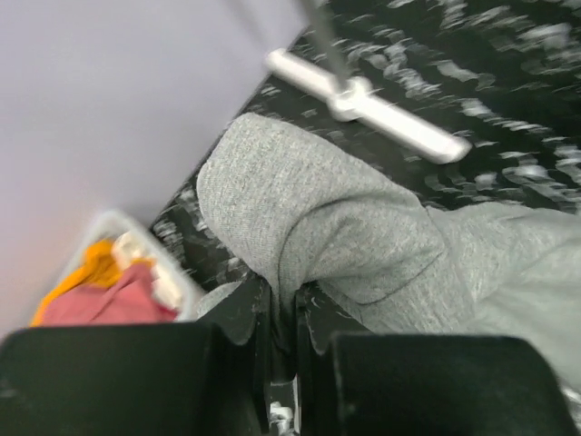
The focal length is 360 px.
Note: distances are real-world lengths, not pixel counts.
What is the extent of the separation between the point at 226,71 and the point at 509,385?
2.068 ft

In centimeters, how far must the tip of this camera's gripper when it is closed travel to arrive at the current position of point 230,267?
43.8

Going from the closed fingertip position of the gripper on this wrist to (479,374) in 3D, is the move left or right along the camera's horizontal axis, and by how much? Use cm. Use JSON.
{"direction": "right", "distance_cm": 1.9}

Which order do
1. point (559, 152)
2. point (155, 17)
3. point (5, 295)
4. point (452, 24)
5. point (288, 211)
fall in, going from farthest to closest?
point (5, 295), point (452, 24), point (155, 17), point (559, 152), point (288, 211)

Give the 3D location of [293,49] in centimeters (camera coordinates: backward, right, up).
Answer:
(-63.7, 0.3, 31.1)

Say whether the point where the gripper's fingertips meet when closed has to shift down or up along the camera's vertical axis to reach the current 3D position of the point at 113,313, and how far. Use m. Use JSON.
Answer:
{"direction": "down", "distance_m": 0.112}

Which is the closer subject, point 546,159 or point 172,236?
point 546,159

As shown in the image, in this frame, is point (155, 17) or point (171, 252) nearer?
point (155, 17)

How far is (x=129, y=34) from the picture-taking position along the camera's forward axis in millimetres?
458

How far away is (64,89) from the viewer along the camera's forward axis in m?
0.446

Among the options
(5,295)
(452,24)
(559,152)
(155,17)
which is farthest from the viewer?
(5,295)

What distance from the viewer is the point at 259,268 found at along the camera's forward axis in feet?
0.357

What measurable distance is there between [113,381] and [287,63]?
642mm

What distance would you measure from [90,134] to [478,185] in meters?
0.531

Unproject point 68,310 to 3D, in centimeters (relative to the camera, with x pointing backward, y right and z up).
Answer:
(-51.4, -32.7, -13.0)

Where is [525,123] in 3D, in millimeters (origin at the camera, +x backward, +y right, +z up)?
(-433, 289, 122)

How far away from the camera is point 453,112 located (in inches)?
18.79

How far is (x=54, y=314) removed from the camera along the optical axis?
1.687 ft

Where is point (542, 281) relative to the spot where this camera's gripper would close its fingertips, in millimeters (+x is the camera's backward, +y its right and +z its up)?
(-67, 156, -18)

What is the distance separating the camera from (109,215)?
0.580 meters

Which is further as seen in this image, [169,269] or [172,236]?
[172,236]

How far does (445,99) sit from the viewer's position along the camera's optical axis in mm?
487

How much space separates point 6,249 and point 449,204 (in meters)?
0.627

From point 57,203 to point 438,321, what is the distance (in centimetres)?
56.8

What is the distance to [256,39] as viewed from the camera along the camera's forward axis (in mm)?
591

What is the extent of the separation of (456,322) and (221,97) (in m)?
0.568

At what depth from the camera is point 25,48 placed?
15.62 inches
